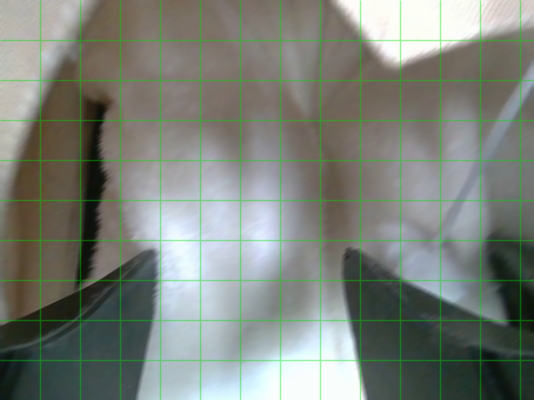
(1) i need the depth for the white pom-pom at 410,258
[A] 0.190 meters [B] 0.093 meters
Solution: A
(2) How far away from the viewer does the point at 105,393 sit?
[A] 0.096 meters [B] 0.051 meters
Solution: A
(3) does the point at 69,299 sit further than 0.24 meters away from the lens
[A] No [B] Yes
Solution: A
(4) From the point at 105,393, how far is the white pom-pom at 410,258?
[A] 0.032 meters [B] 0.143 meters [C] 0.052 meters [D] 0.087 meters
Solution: B
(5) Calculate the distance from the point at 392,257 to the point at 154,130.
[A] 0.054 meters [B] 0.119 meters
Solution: B
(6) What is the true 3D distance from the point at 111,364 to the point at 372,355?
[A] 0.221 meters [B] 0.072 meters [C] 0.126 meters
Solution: B
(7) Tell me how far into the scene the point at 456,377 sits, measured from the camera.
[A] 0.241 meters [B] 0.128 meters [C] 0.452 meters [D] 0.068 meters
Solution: D
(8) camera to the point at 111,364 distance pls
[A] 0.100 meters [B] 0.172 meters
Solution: A
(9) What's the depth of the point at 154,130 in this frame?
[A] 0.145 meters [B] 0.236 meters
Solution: A
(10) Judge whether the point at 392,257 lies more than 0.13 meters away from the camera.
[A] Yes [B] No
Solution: A
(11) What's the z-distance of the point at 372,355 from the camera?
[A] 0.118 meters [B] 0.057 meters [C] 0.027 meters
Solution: A
